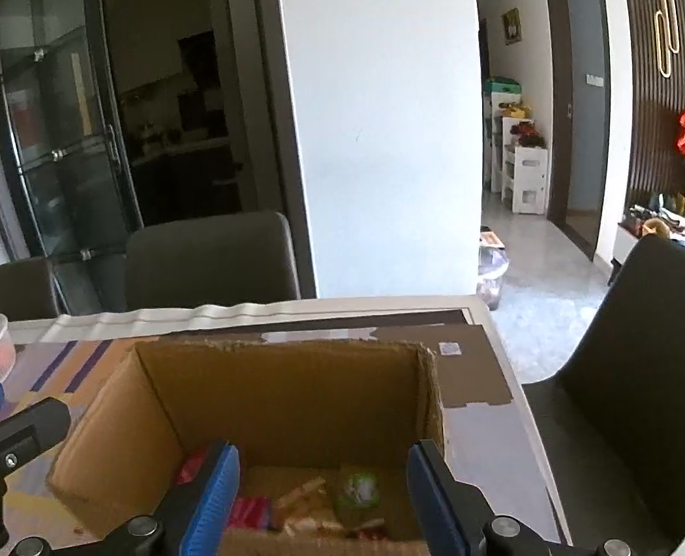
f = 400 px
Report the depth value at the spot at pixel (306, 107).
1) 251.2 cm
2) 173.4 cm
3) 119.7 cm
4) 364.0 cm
3) 119.7 cm
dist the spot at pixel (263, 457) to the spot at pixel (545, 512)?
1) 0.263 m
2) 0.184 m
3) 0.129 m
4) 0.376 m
1) 0.263 m
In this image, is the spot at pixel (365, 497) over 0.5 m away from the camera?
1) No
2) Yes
1) No
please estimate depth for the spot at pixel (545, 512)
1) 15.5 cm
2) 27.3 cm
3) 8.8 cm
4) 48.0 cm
2) 27.3 cm
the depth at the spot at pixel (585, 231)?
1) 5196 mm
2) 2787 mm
2) 2787 mm
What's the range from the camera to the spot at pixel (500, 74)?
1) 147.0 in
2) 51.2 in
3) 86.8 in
1) 147.0 in
